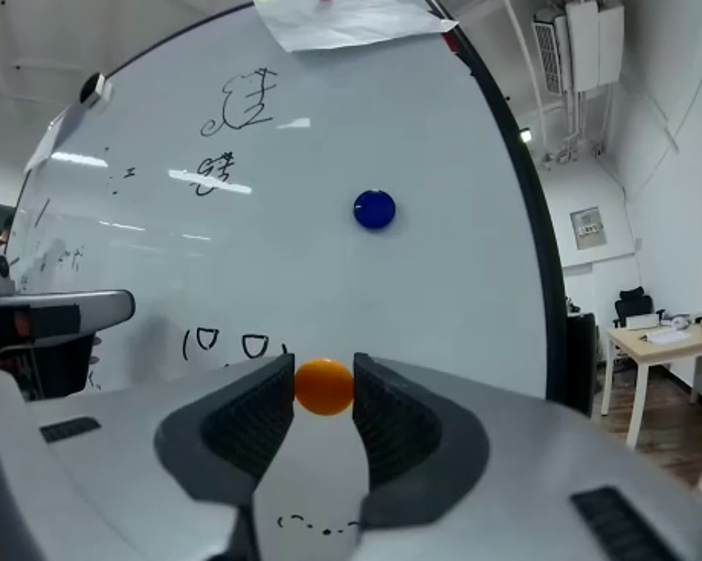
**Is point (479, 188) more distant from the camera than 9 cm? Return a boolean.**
True

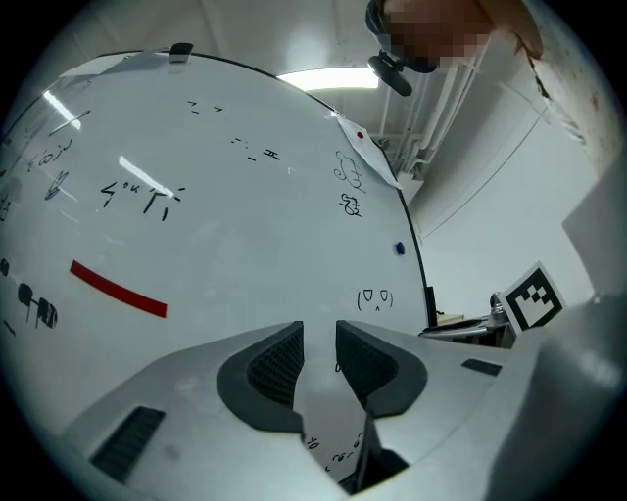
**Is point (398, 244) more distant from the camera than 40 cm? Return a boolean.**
False

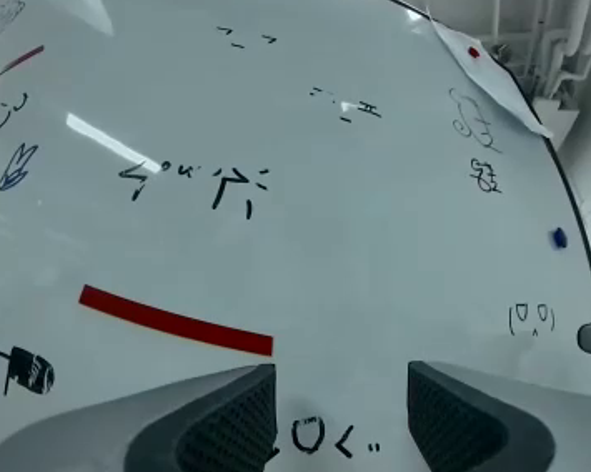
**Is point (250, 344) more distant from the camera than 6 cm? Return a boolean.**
True

